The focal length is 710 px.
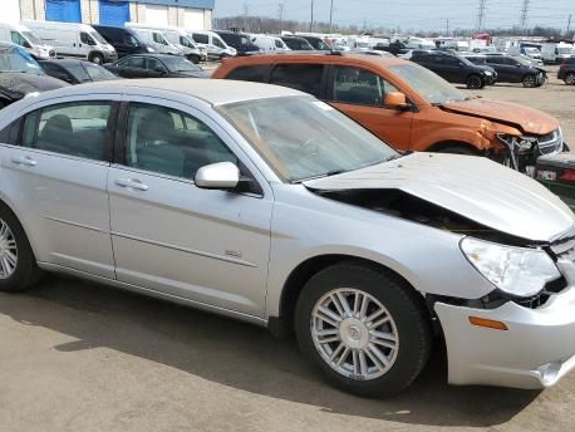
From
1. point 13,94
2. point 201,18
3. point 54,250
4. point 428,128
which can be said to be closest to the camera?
point 54,250

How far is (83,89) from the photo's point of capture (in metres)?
4.81

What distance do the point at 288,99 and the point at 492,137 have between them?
4.17 metres

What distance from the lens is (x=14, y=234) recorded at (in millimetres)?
4969

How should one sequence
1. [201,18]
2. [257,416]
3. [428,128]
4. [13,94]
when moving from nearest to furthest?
[257,416] < [428,128] < [13,94] < [201,18]

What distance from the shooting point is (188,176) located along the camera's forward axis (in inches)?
166

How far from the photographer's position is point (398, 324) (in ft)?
11.6

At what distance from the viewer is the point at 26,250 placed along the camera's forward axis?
16.3 ft

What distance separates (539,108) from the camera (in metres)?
23.5

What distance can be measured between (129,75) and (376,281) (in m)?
19.6

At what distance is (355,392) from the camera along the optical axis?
148 inches

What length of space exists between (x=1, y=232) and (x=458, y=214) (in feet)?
10.8

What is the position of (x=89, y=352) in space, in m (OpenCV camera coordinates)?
(-1.21, 0.84, 4.26)

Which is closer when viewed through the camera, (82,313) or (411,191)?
(411,191)

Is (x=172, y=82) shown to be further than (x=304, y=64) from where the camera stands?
No

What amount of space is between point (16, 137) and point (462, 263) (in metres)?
3.31

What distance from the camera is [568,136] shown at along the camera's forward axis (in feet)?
52.7

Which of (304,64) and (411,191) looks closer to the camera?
(411,191)

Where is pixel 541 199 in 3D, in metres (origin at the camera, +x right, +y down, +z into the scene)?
(1.48, -0.10, 4.19)

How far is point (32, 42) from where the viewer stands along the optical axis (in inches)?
1227

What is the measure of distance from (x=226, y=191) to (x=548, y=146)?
19.1 feet

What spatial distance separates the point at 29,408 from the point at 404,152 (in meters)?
3.00

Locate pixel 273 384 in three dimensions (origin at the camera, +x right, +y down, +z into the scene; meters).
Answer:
(-0.08, 0.95, 3.92)
